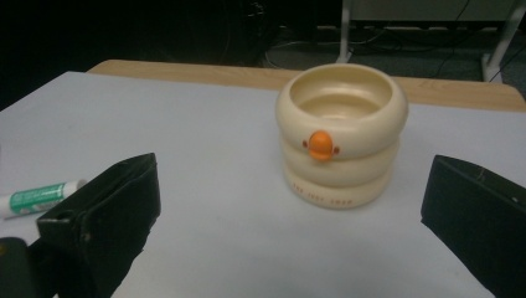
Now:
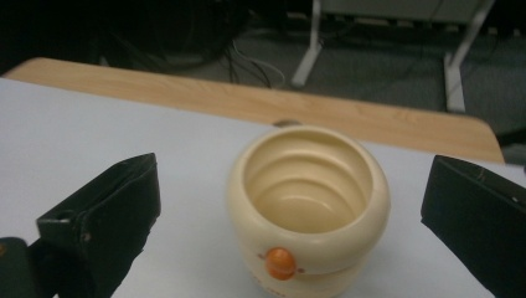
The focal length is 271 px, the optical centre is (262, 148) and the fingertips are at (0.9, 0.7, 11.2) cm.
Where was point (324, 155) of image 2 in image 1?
[354, 93]
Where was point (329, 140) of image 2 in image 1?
[359, 77]
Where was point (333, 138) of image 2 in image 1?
[361, 72]
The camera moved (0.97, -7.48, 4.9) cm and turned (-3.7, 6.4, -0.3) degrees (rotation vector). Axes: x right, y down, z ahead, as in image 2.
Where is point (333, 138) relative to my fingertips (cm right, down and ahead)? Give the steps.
Match in image 1: (361, 72)
Lens distortion: small
With the camera's turn undone = (361, 72) rotated by (3.7, -6.4, 0.3) degrees = (330, 56)
Shift in y = 56 - 138 = -82 px
Pixels from centre = 56 - 148 = -92 px
Depth = (focal length * move down - pixels from centre * move ahead) / shift = (271 * (-7.48) - (-92) * 4.9) / (-82) = (-2027.08 - (-450.8)) / (-82) = -1576.28 / (-82) = 19.2 cm
Right of the camera = (x - centre x) * depth / focal length = (333 - 262) * 19.2 / 271 = 5.0 cm
Down from the camera = (y - centre y) * depth / focal length = (138 - 148) * 19.2 / 271 = -0.7 cm
Offset = (right, down, depth) - fingertips = (5.0, -0.7, 19.2) - (0.9, 0.7, 11.2) = (4.1, -1.4, 8.0) cm
Between the fingers? no
